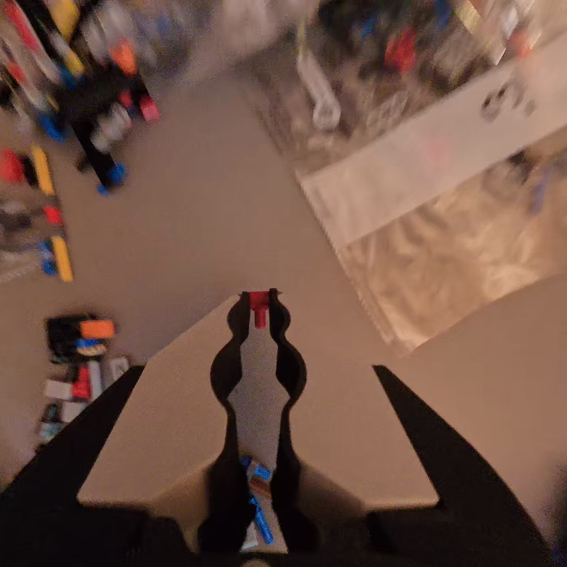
Prompt: Camera-to-point at (41, 201) range?
[1] 302 mm
[2] 191 mm
Response: 2

Prompt: Pick the farther one: the point at (173, 460) or the point at (561, 426).
[1] the point at (561, 426)
[2] the point at (173, 460)
Response: 1

Prompt: please estimate depth for the point at (23, 250)
[1] 187 mm
[2] 124 mm
[3] 83 mm
Response: 1

Prompt: Report the depth value at the point at (392, 290).
[1] 202 mm
[2] 134 mm
Response: 1

Prompt: Estimate the camera's range to the point at (166, 42).
[1] 200 mm
[2] 111 mm
Response: 1

Prompt: Range to the point at (266, 146)?
[1] 830 mm
[2] 211 mm
[3] 419 mm
Response: 2

Prompt: Can you estimate how far the point at (173, 460) is from the point at (392, 290)?
[1] 84 mm
[2] 161 mm
[3] 44 mm
[4] 23 mm
Response: 2

